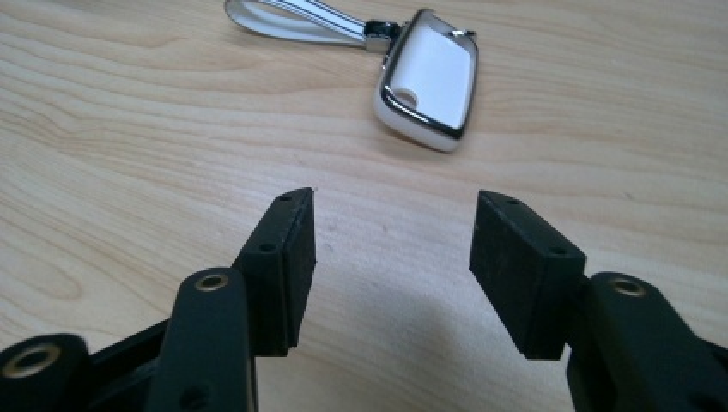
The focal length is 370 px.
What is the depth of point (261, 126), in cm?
16.9
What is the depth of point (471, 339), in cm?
12.5
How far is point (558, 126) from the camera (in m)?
0.171
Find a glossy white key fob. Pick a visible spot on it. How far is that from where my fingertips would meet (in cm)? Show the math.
Where the fingertips would meet: pixel (392, 227), depth ≈ 11.2 cm
Glossy white key fob: pixel (423, 96), depth ≈ 15.1 cm
Forward = object depth − fingertip depth = 15.1 − 11.2 = 3.9 cm
Right of the fingertips ≈ 1.5 cm
Down from the fingertips ≈ -5.1 cm
Straight-line distance = √(forward² + right² + down²) = √(3.9² + 1.5² + (-5.1)²) = 6.6 cm
